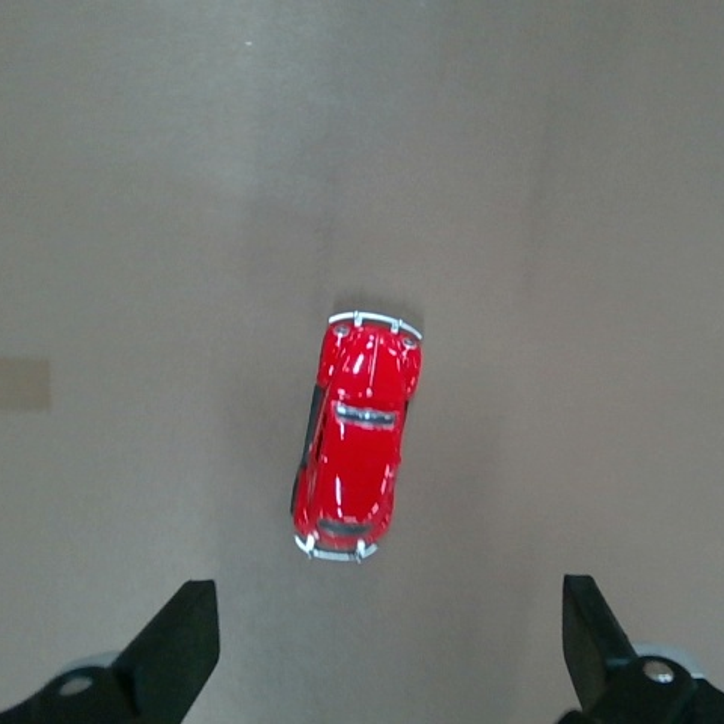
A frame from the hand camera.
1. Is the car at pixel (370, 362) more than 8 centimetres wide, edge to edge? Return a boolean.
false
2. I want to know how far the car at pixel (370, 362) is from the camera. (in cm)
~25.2 centimetres
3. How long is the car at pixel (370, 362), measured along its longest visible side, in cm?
~11.9 centimetres
